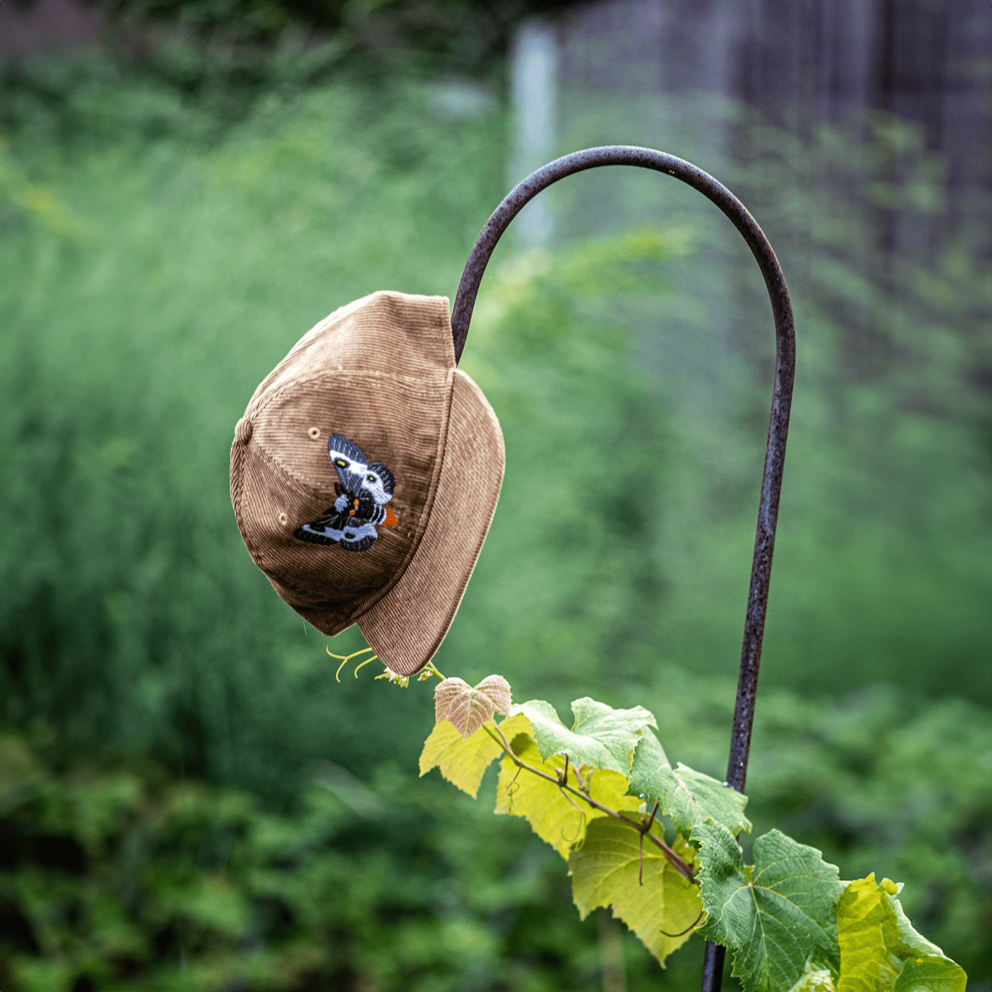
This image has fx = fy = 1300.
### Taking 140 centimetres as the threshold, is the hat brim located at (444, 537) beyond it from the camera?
no

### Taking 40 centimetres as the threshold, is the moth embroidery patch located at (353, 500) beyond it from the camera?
yes

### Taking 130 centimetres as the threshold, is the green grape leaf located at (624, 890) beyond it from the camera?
no

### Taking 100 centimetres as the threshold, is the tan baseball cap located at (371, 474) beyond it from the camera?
no

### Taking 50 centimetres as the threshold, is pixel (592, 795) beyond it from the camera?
yes

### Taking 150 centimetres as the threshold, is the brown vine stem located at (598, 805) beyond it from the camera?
no

